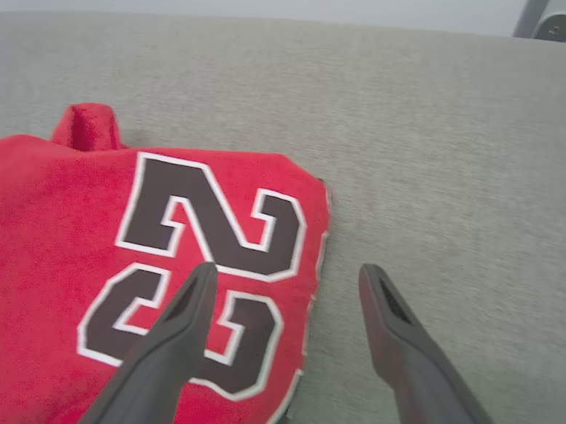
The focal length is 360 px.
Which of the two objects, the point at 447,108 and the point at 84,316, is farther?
the point at 447,108

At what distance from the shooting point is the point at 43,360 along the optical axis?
0.14 m

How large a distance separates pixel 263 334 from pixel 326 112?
0.17 m

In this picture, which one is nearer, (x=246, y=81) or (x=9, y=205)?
(x=9, y=205)

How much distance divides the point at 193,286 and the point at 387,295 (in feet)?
0.17

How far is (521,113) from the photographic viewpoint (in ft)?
0.79

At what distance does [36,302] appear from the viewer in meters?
0.16

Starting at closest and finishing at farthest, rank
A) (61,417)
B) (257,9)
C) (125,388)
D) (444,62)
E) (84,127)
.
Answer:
(125,388) < (61,417) < (84,127) < (444,62) < (257,9)

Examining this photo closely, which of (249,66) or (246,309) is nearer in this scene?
(246,309)

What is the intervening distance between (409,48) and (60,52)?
0.32 m

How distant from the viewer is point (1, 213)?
0.18 metres

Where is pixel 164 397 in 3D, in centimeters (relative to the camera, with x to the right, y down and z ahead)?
(-2.3, 3.6, 6.7)

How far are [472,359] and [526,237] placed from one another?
0.08 metres

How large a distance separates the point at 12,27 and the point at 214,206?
0.43 meters

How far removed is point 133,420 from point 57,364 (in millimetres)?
107

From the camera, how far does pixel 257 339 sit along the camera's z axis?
13.8 centimetres

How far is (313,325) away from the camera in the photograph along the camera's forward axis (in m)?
0.18

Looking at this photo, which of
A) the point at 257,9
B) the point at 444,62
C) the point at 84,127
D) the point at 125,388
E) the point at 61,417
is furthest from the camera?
the point at 257,9

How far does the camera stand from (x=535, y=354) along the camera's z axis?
158mm

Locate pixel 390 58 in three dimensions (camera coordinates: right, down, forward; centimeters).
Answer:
(8.5, -12.1, 29.2)

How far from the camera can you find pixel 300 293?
153 mm

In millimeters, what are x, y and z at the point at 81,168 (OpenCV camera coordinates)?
(-95, -20, 171)

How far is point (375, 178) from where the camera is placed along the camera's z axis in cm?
21.9
